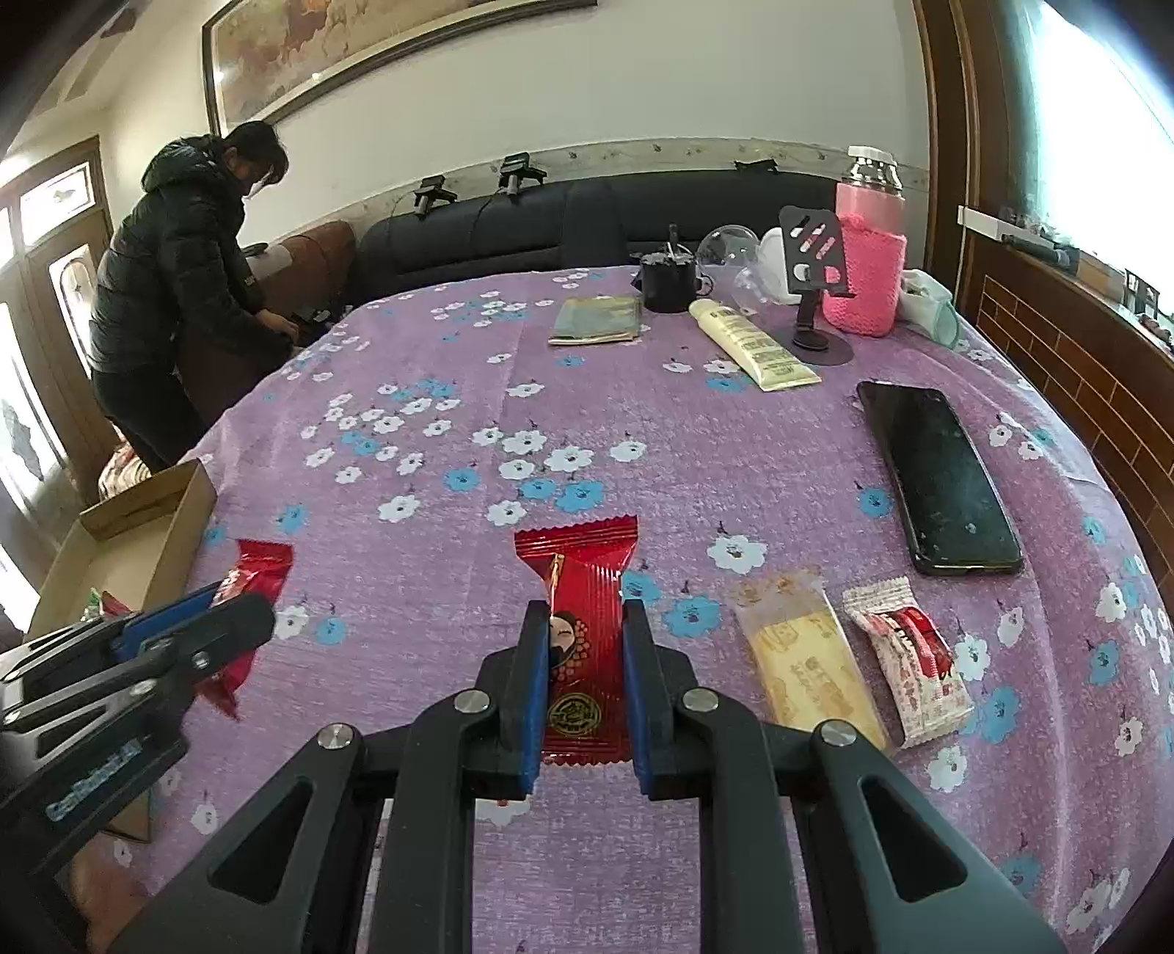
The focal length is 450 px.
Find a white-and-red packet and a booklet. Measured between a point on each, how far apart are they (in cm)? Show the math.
White-and-red packet: pixel (910, 661), depth ≈ 12.6 cm
Booklet: pixel (599, 320), depth ≈ 41.4 cm
Offset in the image plane ≈ 25.4 cm
Depth offset = 41.4 - 12.6 = 28.8 cm
Straight-line distance = √(offset in the image plane² + depth offset²) = √(25.4² + 28.8²) = 38.4 cm
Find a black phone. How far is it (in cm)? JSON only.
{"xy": [940, 478], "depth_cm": 19.8}
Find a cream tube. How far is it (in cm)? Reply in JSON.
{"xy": [753, 346], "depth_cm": 31.7}
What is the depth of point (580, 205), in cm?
119.1
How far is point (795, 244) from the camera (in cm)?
30.2
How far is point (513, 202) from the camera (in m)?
1.23
